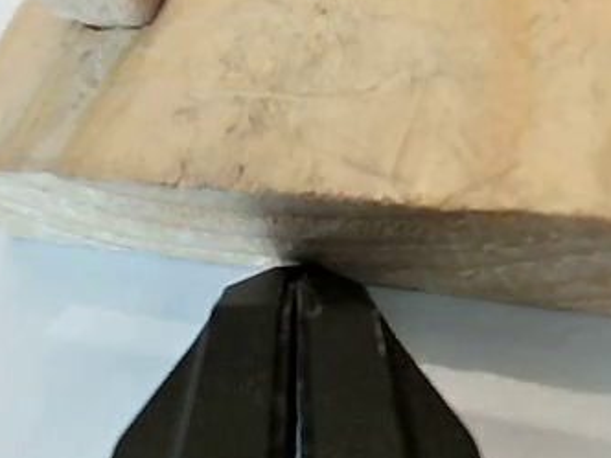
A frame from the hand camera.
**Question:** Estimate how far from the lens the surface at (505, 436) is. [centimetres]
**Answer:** 7.9 cm.

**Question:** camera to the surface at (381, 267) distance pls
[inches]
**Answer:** 3.4 in.

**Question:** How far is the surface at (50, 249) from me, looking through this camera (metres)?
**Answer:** 0.117 m.

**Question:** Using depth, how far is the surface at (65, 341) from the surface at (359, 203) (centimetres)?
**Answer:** 6.7 cm.

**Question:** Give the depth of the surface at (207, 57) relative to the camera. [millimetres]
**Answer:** 93 mm.

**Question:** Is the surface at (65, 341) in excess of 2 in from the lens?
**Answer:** Yes.

